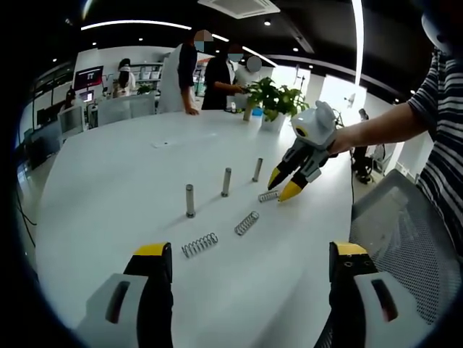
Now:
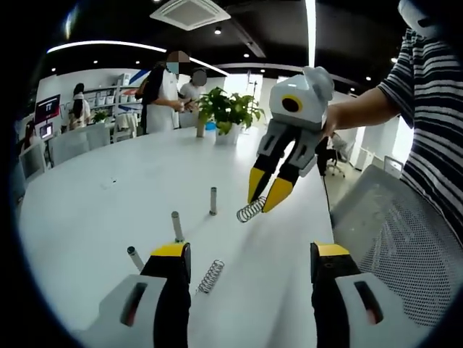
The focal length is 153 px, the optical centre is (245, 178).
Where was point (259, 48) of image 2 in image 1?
[308, 44]
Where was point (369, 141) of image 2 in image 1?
[404, 156]
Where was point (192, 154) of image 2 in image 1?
[238, 133]
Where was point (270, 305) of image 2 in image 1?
[288, 259]
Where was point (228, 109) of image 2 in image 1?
[276, 99]
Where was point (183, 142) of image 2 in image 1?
[230, 122]
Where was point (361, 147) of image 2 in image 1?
[397, 161]
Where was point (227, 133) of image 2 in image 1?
[273, 121]
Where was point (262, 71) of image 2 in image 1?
[311, 67]
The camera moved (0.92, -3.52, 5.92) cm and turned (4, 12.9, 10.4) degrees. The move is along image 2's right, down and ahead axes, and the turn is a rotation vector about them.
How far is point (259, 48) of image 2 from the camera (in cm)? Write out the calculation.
Same point in image 1: (308, 44)
Lens distortion: too large to triangulate
Depth ≈ 268.6 cm
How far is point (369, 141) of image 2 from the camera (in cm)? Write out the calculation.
Same point in image 1: (404, 156)
Lens distortion: too large to triangulate
Depth ≈ 283.4 cm
